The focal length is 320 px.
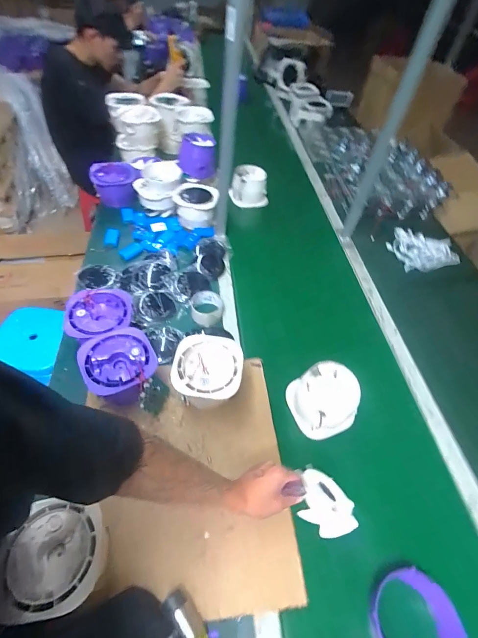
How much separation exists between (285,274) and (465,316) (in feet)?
1.909

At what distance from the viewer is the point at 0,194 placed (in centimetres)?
171.7

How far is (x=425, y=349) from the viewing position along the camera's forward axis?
98.1 cm

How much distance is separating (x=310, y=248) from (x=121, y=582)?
1.042 m

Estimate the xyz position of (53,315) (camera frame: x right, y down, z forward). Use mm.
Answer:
(-687, -14, 1198)

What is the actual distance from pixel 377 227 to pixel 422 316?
1.252 ft

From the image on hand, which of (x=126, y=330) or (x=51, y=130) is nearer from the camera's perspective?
(x=126, y=330)

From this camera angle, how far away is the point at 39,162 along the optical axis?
1.984 m

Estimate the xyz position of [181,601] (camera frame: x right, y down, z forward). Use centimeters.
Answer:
(-8.5, 42.1, 48.3)

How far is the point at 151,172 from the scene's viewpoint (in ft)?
3.496

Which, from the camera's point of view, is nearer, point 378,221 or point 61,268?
point 378,221

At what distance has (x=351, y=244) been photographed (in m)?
1.166

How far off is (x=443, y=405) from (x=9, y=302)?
1.676 m

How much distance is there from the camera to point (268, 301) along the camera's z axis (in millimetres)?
1233

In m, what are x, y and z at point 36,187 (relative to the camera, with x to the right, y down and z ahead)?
(-1.305, -0.850, 2.087)

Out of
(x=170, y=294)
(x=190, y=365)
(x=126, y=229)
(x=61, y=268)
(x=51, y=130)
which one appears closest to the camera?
(x=190, y=365)

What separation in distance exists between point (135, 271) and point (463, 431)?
39.03 inches

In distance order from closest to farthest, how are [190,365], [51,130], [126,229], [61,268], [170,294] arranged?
[190,365] → [170,294] → [126,229] → [61,268] → [51,130]

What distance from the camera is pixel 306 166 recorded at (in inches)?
71.63

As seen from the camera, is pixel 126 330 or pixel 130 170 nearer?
pixel 126 330

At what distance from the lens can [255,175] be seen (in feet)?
4.160

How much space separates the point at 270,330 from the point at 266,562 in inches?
28.60

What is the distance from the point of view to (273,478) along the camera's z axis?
19.33 inches
